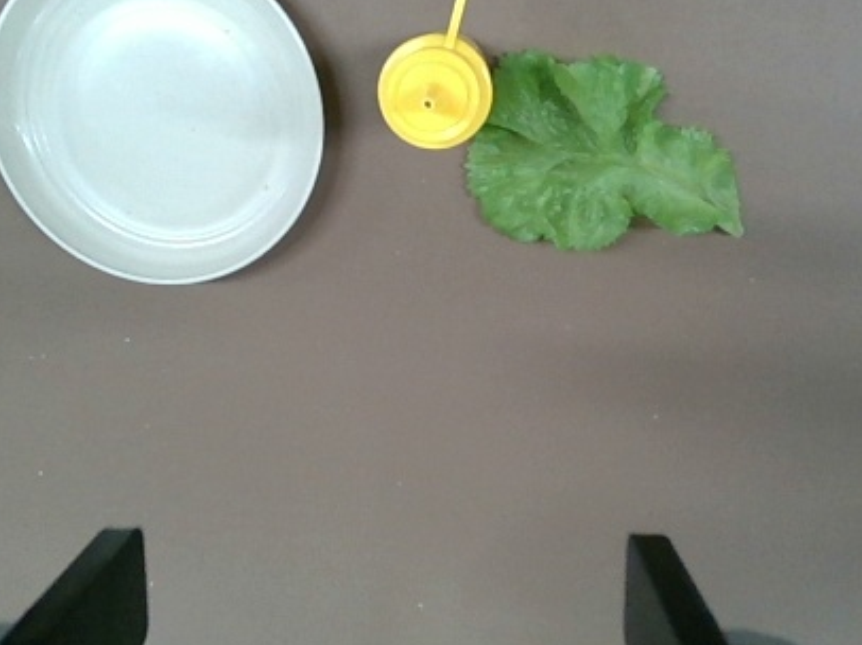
Operator: sideways move needed to align with the lettuce leaf at (599, 149) (inches)? Roughly is fine.
Robot: The side-to-side move that centers the gripper on the lettuce leaf at (599, 149) is 4in right.
Operator: Find how much the lettuce leaf at (599, 149) is above or below the end effector axis, per the wrist camera. Measure in inches. Roughly is fine.
Robot: In the wrist view, the vertical jog that puts the tool tip in line with the lettuce leaf at (599, 149) is 3in up.
Operator: How far should the end effector advance along its axis to be level with the lettuce leaf at (599, 149) (inches)? Roughly is fine.
Robot: Along where the gripper points, the separation between its tips and the lettuce leaf at (599, 149) is 13in.
